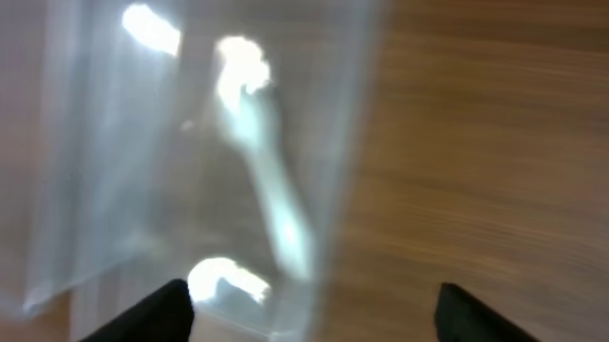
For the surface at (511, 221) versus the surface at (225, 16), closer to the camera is the surface at (511, 221).
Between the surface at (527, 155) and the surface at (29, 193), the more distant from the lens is the surface at (29, 193).
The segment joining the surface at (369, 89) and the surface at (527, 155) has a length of 0.111 metres.
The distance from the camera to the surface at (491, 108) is 0.223 metres.
